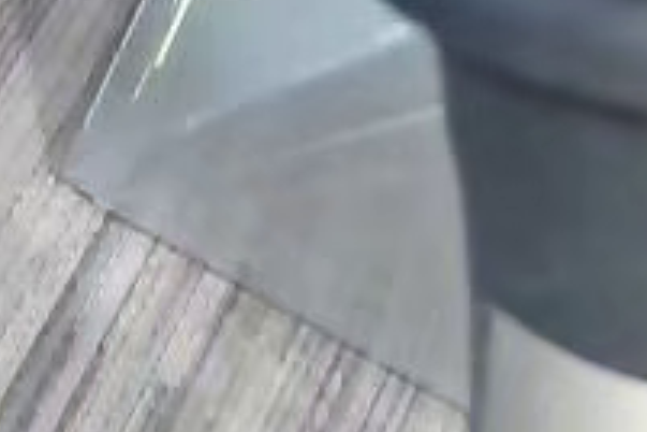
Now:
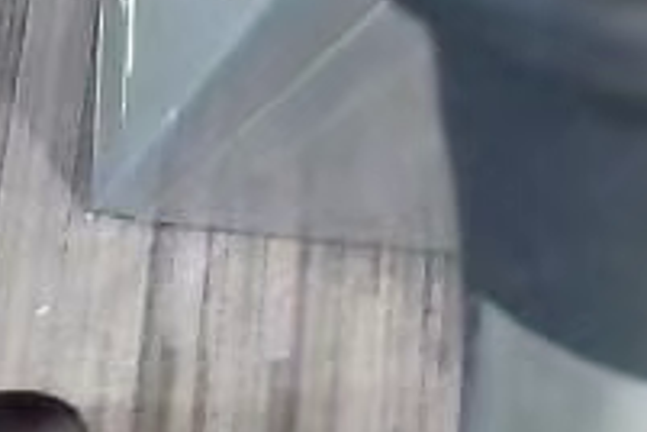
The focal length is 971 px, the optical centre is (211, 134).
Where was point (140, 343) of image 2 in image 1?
[47, 316]
